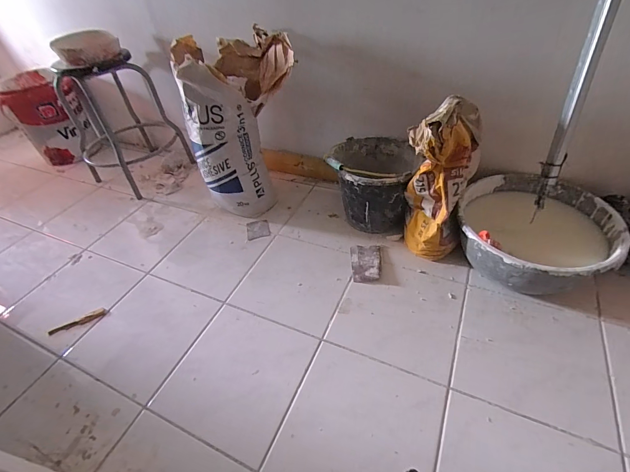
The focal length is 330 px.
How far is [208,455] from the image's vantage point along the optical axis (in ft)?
2.151

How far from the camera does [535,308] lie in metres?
0.835

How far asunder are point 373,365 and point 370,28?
0.903m

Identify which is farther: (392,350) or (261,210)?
(261,210)

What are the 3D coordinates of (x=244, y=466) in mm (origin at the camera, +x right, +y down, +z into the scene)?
(-137, 449, 637)

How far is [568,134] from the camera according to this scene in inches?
27.71

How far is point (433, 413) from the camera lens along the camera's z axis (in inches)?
26.66

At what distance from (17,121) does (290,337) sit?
1.695m

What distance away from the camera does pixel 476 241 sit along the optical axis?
819mm

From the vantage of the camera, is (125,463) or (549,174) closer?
(125,463)

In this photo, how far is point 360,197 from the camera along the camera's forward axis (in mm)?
976

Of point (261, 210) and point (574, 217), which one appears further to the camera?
point (261, 210)

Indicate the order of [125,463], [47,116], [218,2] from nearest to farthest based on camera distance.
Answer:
1. [125,463]
2. [218,2]
3. [47,116]

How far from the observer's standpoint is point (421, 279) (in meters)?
0.930

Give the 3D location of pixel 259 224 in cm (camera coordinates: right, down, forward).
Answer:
(-20.0, -4.1, 117.0)

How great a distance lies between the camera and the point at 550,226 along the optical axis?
0.845 metres

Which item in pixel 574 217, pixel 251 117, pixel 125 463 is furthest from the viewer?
pixel 251 117

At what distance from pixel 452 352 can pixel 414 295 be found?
0.575ft

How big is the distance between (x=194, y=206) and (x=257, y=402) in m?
0.934

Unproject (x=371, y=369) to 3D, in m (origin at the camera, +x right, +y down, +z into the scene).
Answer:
(0.130, 0.306, 0.753)

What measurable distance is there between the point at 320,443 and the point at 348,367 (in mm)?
166

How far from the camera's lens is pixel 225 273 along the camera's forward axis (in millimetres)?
1022

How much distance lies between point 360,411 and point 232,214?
2.678 feet
